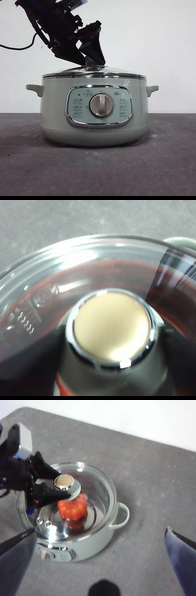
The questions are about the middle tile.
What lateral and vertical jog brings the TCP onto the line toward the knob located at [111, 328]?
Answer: 0.001 m left and 0.010 m up should do it.
